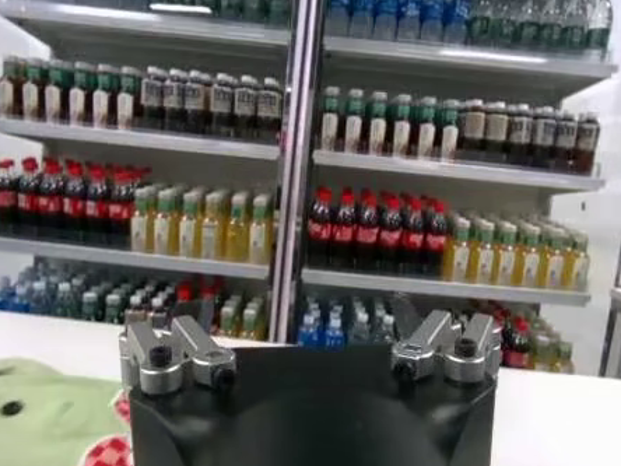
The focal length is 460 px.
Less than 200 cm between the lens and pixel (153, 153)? Yes.
